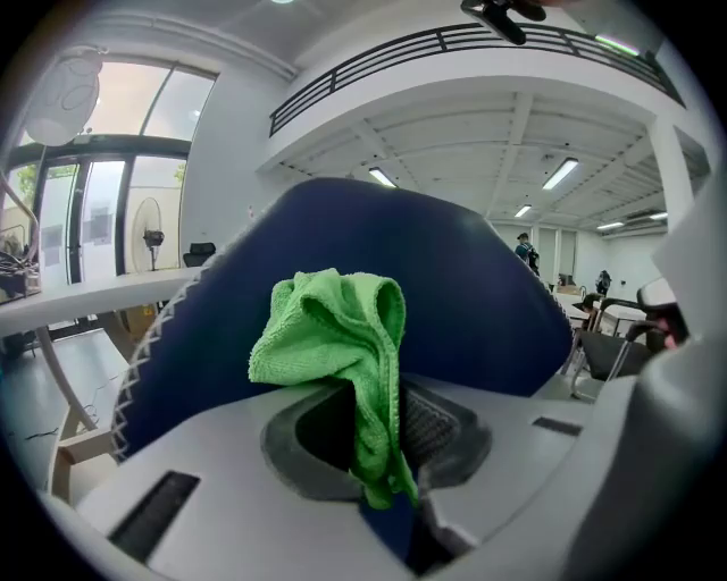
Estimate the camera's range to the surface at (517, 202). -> 3.53 m
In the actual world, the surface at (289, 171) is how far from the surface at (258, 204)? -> 0.99 m
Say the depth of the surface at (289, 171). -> 2.90 m
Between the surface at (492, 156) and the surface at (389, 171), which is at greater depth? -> the surface at (389, 171)
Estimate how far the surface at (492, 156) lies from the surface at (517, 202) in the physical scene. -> 2.53 m
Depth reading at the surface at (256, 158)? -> 2.31 m
